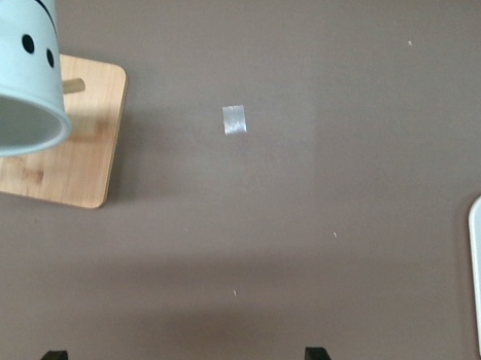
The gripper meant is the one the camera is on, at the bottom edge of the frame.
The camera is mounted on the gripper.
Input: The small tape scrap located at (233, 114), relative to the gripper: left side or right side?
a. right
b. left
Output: a
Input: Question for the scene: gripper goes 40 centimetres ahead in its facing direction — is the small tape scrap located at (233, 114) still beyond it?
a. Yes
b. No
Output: b
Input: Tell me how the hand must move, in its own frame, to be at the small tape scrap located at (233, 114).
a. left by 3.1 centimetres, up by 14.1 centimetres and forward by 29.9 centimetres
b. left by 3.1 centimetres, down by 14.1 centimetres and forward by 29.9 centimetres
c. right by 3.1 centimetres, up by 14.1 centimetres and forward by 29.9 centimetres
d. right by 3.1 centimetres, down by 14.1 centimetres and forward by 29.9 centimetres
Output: c
